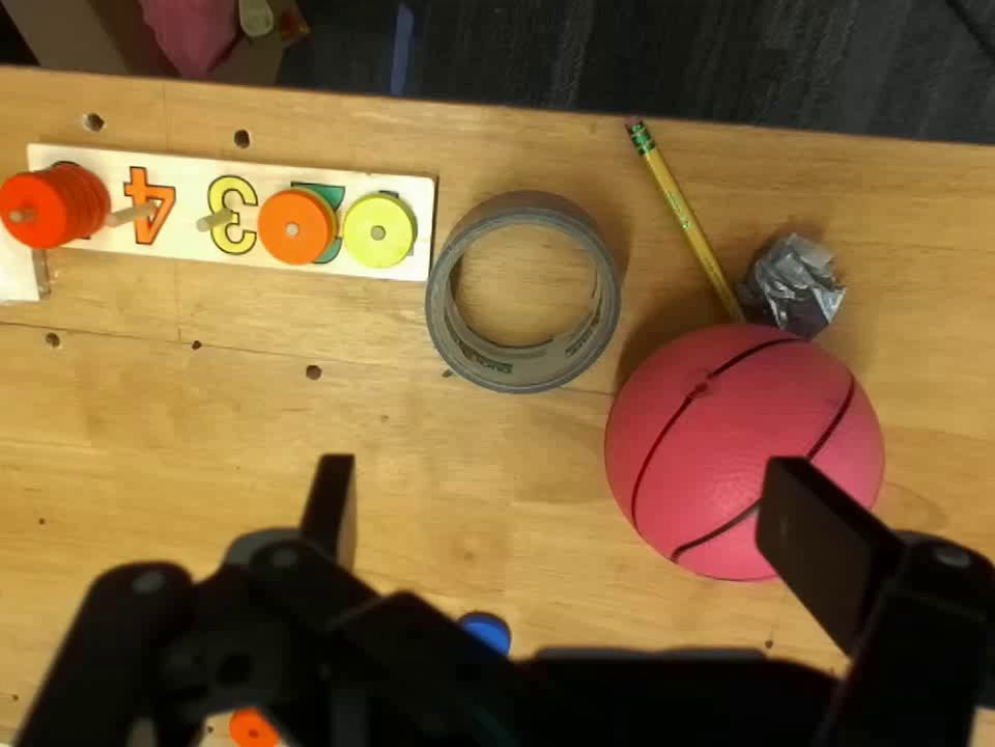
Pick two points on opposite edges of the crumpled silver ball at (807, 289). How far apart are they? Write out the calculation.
True span ~ 4.7 cm
Edge pixels: (751, 264), (842, 305)
Apparent span = sqrt((842 - 751)**2 + (305 - 264)**2) = 100 px
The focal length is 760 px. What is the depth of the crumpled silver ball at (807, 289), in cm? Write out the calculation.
Depth = focal length * true span / apparent span = 760 * 4.7 / 100 = 35.7 cm
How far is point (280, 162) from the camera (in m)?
0.39
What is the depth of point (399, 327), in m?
0.42
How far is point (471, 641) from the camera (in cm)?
9.1
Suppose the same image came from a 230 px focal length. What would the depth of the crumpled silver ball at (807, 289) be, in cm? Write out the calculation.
Depth = focal length * true span / apparent span = 230 * 4.7 / 100 = 10.8 cm
